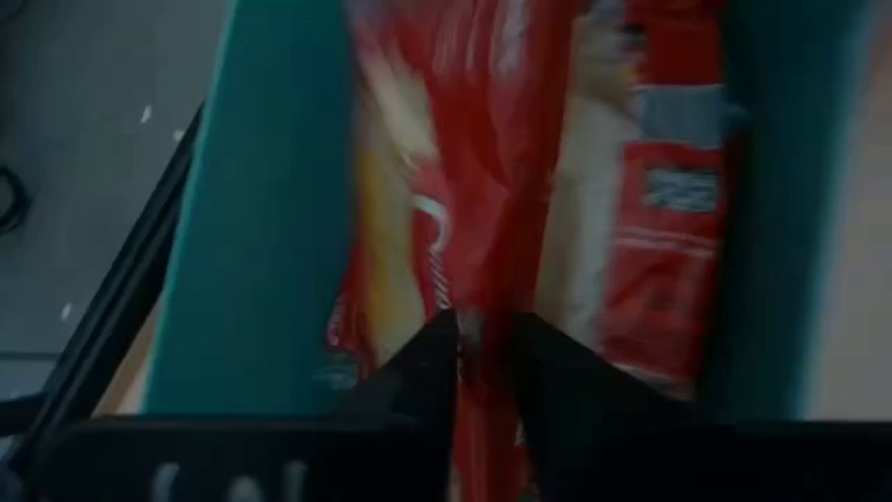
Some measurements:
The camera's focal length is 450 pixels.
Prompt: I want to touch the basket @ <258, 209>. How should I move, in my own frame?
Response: 7.8 centimeters left, 1.6 centimeters up and 6.0 centimeters forward in the hand's frame.

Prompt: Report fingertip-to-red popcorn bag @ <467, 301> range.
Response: Something like 1.5 centimeters.

